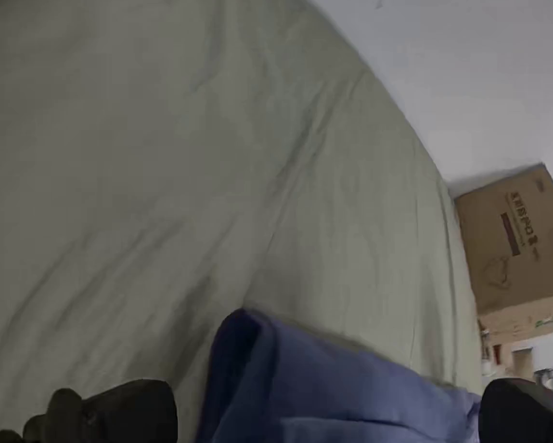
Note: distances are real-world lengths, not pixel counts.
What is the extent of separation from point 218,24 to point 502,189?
1252 mm

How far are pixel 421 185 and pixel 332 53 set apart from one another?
0.40 metres

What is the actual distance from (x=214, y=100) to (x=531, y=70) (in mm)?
1059

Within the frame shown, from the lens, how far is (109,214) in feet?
0.44

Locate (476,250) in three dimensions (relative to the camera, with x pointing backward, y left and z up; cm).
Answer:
(-89.0, -79.6, -10.0)

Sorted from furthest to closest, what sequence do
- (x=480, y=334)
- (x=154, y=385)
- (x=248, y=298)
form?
1. (x=480, y=334)
2. (x=248, y=298)
3. (x=154, y=385)

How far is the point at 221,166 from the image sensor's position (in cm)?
20.3

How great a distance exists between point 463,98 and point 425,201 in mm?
517

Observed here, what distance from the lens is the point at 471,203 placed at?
1.03 metres

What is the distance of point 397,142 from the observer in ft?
2.00

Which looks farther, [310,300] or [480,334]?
[480,334]

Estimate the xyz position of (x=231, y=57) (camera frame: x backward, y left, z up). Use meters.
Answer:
(-0.266, 0.055, 0.177)

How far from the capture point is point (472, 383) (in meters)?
0.50

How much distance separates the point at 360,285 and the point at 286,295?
10.7cm

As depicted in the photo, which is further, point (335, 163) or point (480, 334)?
point (480, 334)

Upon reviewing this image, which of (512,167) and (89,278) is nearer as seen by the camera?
(89,278)

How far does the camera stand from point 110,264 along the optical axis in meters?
0.13

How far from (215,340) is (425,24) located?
3.159ft

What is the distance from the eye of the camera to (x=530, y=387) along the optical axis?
44 mm

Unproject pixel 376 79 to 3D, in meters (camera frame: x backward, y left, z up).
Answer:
(-0.758, -0.291, 0.457)

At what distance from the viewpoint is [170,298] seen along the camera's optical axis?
0.14m

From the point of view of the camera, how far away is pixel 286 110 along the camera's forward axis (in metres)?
0.30

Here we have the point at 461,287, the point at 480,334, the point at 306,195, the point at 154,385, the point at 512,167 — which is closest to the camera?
the point at 154,385
